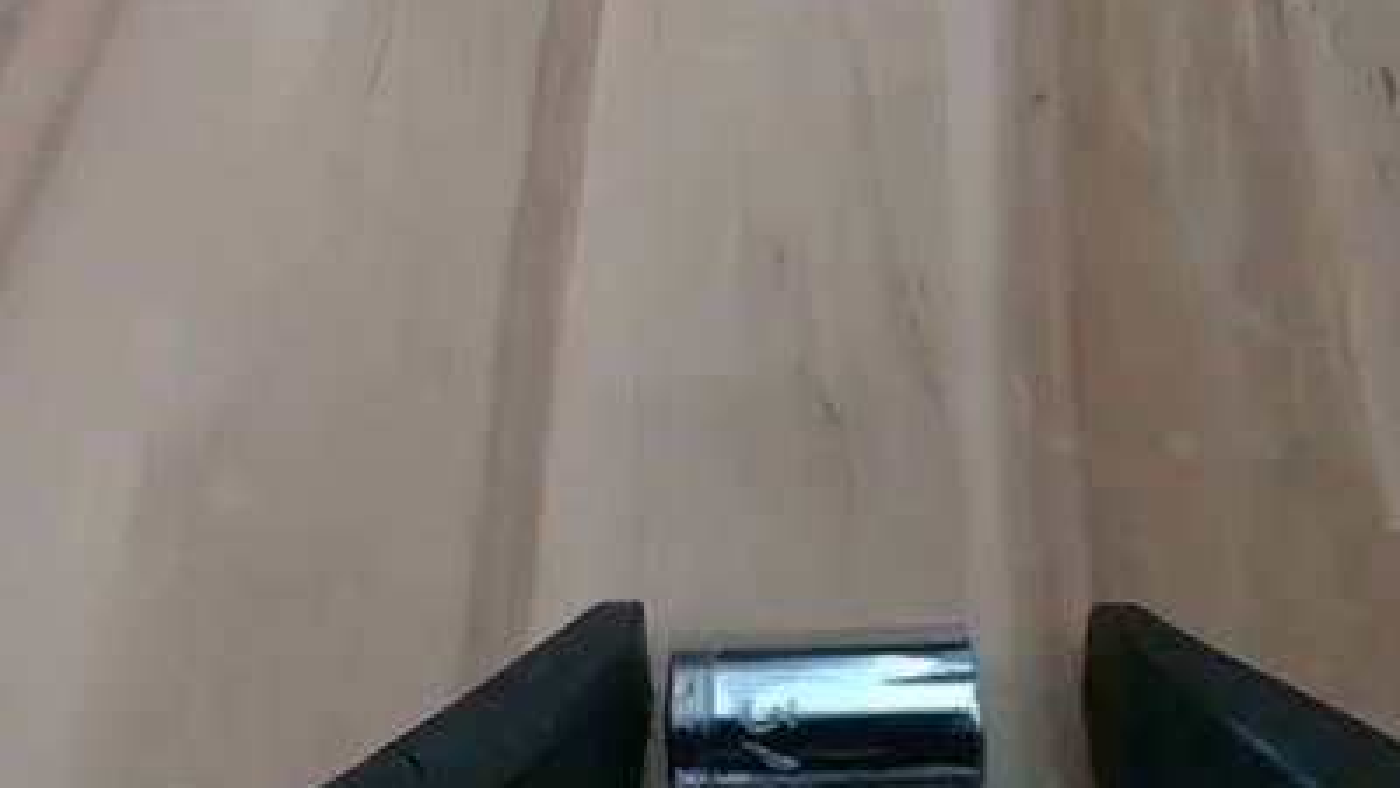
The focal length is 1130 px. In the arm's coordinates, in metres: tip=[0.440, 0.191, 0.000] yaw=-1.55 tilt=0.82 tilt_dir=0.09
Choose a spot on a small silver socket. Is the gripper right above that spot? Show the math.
Small silver socket: pixel (827, 730)
Where the gripper would land: (868, 642)
Offset right in the picture ≈ -0.004 m
Offset up in the picture ≈ -0.010 m
Picture right, in the arm's axes = (cos(yaw), sin(yaw)) = (cos(-1.55), sin(-1.55)) = (0.021, -1.000)
Picture up, in the arm's axes = (-sin(yaw), cos(yaw)) = (1.000, 0.021)
Move = offset right × picture right + offset up × picture up = -0.004 × (0.021, -1.000) + (-0.010) × (1.000, 0.021) = (-0.010, 0.004) m
New position = tip + move = (0.440, 0.191) + (-0.010, 0.004) = (0.430, 0.195) m
Distance to move = √((-0.010)² + 0.004²) = 0.011 m
Lined up (within 0.02 m)? 0.011 < 0.02, so yes
